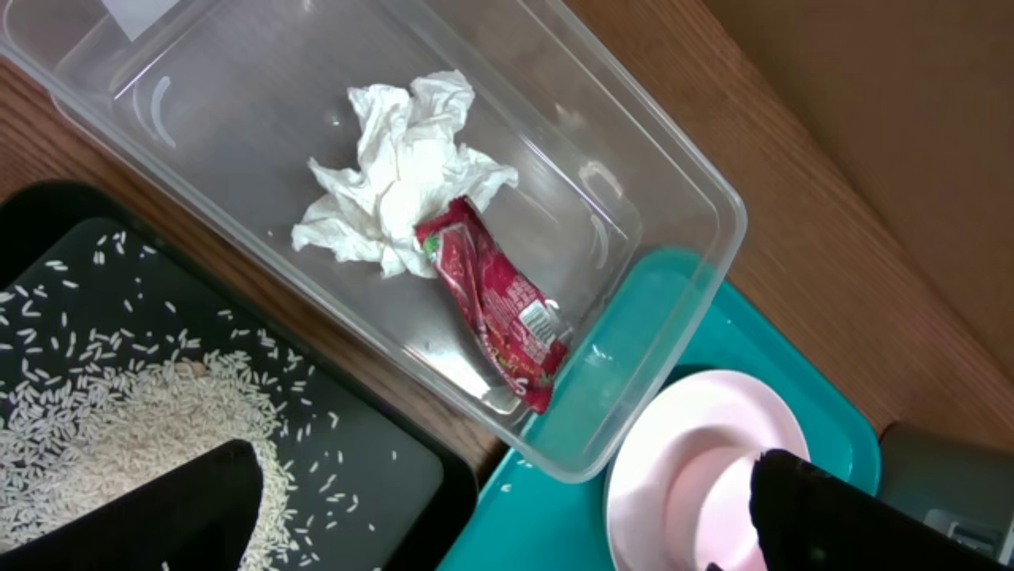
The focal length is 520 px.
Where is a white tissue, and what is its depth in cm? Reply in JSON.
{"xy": [417, 172], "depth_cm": 27.5}
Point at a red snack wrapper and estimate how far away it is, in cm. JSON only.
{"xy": [501, 303], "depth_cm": 31.0}
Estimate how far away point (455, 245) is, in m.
0.282
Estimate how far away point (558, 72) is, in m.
0.299
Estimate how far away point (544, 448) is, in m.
0.328
